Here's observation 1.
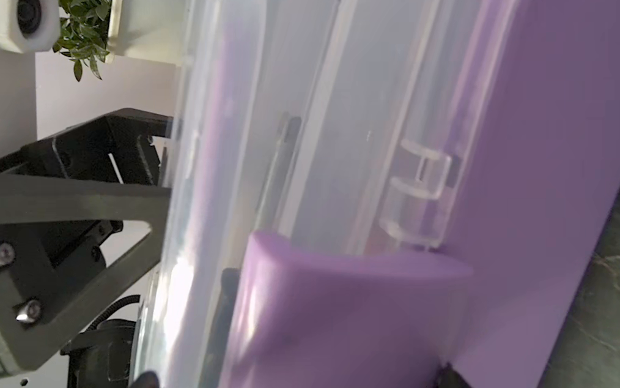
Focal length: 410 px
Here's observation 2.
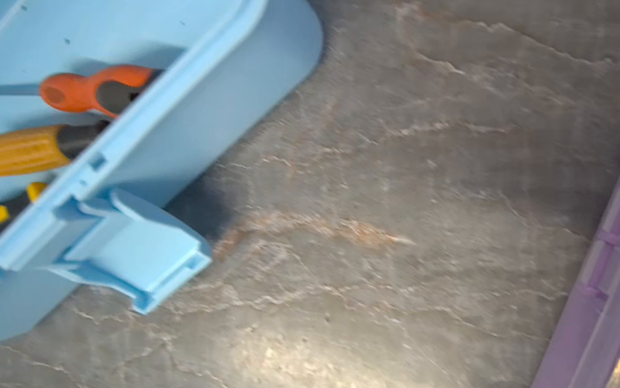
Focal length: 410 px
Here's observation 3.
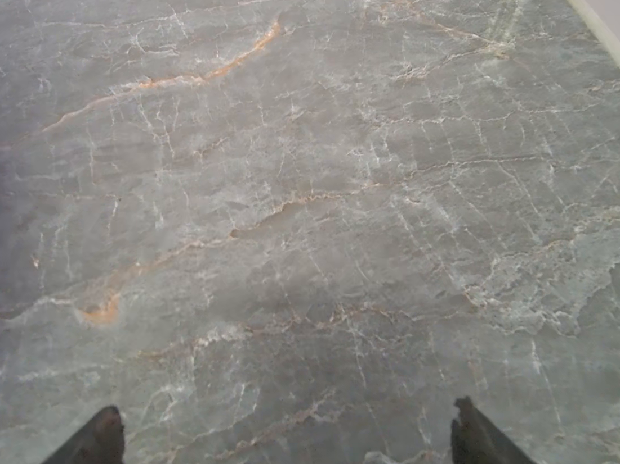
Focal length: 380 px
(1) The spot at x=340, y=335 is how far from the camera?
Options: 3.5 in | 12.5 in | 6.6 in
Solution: 6.6 in
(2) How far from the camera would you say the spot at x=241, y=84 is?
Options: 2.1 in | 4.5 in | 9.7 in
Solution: 9.7 in
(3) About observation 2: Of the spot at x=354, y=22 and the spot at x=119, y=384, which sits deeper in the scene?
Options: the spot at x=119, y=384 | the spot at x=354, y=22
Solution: the spot at x=119, y=384
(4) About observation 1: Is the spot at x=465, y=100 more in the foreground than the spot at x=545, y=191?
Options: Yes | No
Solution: Yes
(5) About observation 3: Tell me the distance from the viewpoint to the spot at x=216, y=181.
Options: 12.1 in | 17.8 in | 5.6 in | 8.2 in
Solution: 8.2 in
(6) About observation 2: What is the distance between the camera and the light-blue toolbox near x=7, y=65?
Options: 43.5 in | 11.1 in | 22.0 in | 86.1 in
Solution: 11.1 in
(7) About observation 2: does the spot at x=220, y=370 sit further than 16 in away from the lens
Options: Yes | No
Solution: No
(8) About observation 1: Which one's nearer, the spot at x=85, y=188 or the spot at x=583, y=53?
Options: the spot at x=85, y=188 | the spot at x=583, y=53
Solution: the spot at x=583, y=53
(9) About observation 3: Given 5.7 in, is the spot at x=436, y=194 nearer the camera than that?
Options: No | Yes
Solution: No
